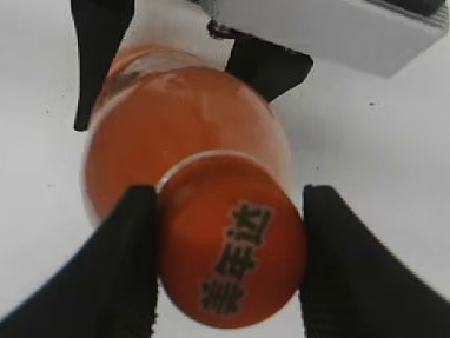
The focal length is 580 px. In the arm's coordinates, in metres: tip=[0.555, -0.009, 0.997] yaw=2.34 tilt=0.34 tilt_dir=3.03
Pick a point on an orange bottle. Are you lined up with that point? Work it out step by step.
Orange bottle: at (178, 126)
Spot straight below the gripper: (231, 233)
Error right in the image ~ -0.005 m
Error up in the image ~ 0.018 m
Image right, in the arm's axes = (cos(yaw), sin(yaw)) = (cos(2.34), sin(2.34)) = (-0.696, 0.718)
Image up, in the arm's axes = (-sin(yaw), cos(yaw)) = (-0.718, -0.696)
Move = error right * image right + error up * image up = -0.005 * (-0.696, 0.718) + 0.018 * (-0.718, -0.696) = (-0.009, -0.016) m
Goal = tip + move = (0.555, -0.009) + (-0.009, -0.016) = (0.546, -0.025) m
Distance to move = sqrt((-0.009)**2 + (-0.016)**2) = 0.018 m
Lined up (within 0.02 m)? 0.018 < 0.02, so yes
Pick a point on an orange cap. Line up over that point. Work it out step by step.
Orange cap: at (232, 245)
Spot straight below the gripper: (231, 233)
Error right in the image ~ -0.004 m
Error up in the image ~ 0.006 m (as if seen from straight overhead; perspective puts the point's pixel below the landing spot)
Image right, in the arm's axes = (cos(yaw), sin(yaw)) = (cos(2.34), sin(2.34)) = (-0.696, 0.718)
Image up, in the arm's axes = (-sin(yaw), cos(yaw)) = (-0.718, -0.696)
Move = error right * image right + error up * image up = -0.004 * (-0.696, 0.718) + 0.006 * (-0.718, -0.696) = (-0.002, -0.007) m
Goal = tip + move = (0.555, -0.009) + (-0.002, -0.007) = (0.553, -0.016) m
Distance to move = sqrt((-0.002)**2 + (-0.007)**2) = 0.007 m
Lined up before the move (within 0.02 m)? 0.007 < 0.02, so yes
